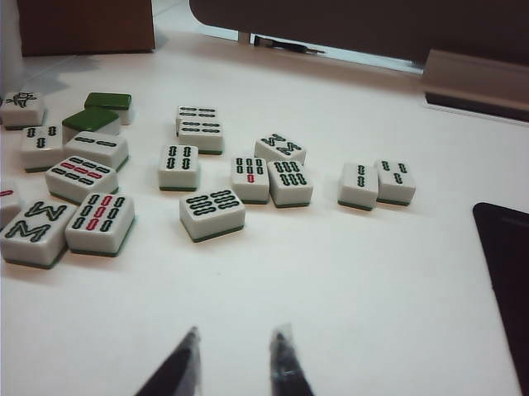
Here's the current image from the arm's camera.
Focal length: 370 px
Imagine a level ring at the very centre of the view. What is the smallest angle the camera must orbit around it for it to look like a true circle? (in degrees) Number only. 53
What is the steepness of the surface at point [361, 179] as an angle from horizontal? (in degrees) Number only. 0
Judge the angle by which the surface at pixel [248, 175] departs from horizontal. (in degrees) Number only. 1
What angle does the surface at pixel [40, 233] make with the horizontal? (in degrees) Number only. 2
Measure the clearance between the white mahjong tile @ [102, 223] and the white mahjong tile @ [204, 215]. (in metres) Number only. 0.03
